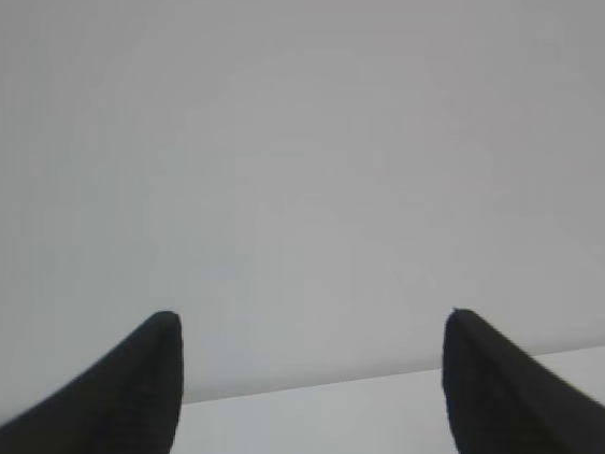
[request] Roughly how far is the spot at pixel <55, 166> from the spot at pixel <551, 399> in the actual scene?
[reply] 51.3 cm
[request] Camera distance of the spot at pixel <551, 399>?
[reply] 8.2 cm
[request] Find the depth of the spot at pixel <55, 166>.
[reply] 50.7 cm
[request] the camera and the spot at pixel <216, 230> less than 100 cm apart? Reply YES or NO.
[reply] YES
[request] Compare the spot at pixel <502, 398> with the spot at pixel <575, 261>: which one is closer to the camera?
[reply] the spot at pixel <502, 398>
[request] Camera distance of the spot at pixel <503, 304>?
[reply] 69.6 cm
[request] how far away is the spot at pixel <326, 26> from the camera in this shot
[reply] 50.0 cm
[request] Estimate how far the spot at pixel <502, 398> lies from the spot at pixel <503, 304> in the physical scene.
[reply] 65.2 cm
